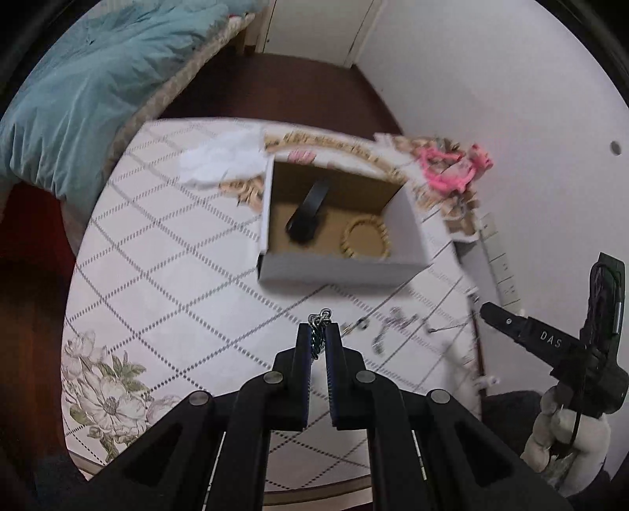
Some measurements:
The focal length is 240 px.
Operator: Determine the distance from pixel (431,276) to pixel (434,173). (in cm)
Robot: 71.7 cm.
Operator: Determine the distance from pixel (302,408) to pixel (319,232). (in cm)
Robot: 25.0 cm.
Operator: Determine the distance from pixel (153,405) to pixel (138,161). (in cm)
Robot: 33.2 cm.
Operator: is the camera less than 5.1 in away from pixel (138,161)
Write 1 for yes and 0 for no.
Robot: 0
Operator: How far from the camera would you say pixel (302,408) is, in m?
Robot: 0.064 m.
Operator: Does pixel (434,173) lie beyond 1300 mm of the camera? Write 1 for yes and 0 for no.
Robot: 0
